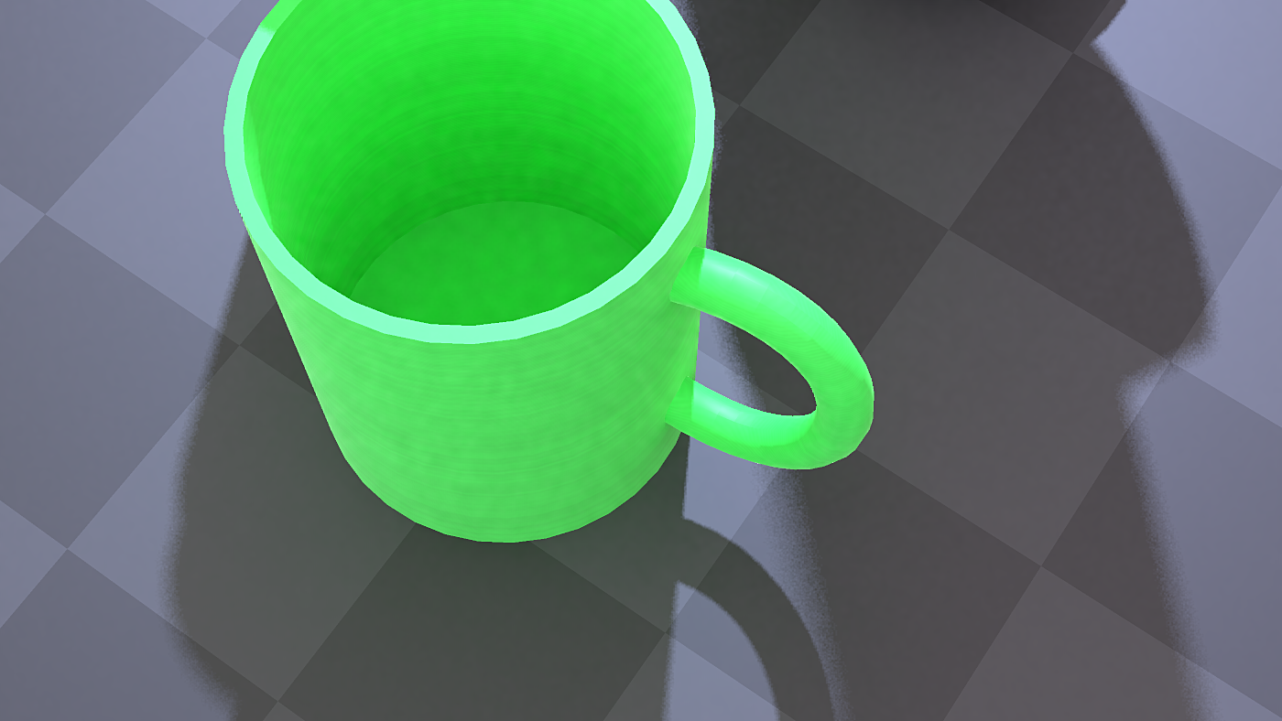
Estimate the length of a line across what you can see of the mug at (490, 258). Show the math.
Real size ~ 7.7 cm
Edges: (294, 341), (711, 166)
Size in the image = sqrt((711 - 294)**2 + (341 - 166)**2) = 452 px
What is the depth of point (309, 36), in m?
0.315
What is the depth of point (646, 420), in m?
0.347
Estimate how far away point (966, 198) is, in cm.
40.6
